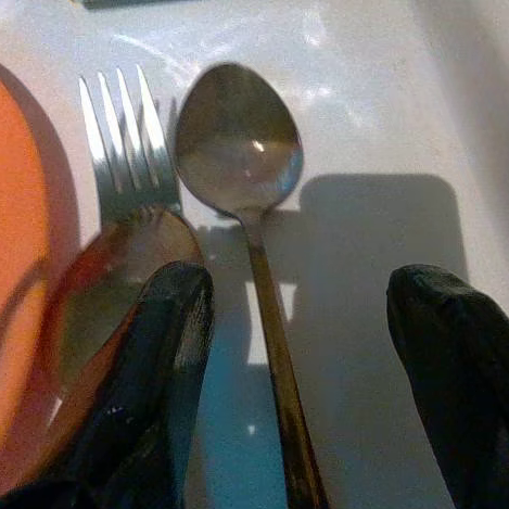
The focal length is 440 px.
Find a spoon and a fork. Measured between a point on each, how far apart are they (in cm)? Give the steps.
Spoon: pixel (239, 153), depth ≈ 13.2 cm
Fork: pixel (135, 175), depth ≈ 13.2 cm
Gap across the image ≈ 3.2 cm
Depth gap = 13.2 − 13.2 = 0.0 cm
Straight-line distance = √(gap across the image² + depth gap²) = √(3.2² + 0.0²) = 3.2 cm
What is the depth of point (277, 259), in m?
0.125
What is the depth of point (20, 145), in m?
0.131
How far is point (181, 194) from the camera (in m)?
0.135
